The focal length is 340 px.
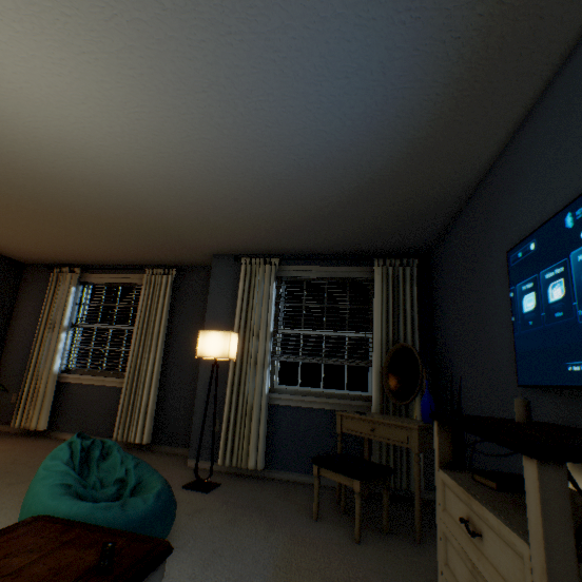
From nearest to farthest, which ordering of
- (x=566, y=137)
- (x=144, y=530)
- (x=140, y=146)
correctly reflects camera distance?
(x=566, y=137) < (x=144, y=530) < (x=140, y=146)

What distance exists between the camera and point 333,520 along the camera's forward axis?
2567mm

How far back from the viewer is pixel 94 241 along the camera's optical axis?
4.10 m

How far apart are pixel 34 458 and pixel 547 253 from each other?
15.4 feet

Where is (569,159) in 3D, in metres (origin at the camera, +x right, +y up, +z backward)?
(1.19, 0.56, -1.53)

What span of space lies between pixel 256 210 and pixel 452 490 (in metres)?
2.51

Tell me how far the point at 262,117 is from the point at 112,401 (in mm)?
4164

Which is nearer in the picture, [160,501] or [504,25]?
[504,25]

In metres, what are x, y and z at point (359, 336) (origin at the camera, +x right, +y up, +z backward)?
(0.76, -0.53, -3.90)

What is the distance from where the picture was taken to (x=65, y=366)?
4.69 m

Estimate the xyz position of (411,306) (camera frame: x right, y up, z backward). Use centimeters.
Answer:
(125, -17, -362)

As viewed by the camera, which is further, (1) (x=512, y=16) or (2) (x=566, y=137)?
(2) (x=566, y=137)

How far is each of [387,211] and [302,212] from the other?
0.74 m

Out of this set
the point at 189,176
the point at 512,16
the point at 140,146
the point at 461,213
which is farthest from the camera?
the point at 461,213

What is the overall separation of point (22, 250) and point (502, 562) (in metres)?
5.84

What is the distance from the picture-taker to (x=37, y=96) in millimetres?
1897

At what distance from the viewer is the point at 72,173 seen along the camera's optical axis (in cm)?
264

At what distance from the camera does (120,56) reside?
1.64 metres

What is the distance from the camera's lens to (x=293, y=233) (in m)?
3.54

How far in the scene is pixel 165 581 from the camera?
1.61m

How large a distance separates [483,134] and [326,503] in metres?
3.00

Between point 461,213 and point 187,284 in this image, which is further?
point 187,284

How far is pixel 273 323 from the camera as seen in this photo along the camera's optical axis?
13.0 ft
